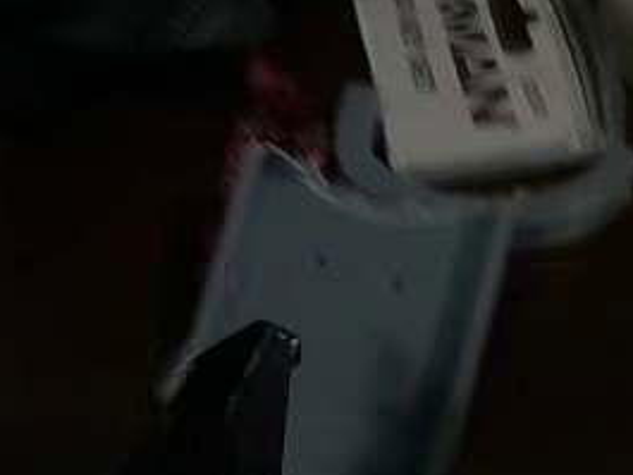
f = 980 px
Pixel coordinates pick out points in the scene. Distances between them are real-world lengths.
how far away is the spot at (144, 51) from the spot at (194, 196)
4 centimeters
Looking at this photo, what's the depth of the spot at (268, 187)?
18 centimeters
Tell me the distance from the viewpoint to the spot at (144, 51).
22 centimeters
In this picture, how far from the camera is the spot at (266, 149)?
18 centimeters
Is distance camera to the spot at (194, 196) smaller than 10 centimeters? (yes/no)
no
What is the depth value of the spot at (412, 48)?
23 centimeters
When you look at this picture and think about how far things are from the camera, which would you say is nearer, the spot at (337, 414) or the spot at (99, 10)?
the spot at (337, 414)
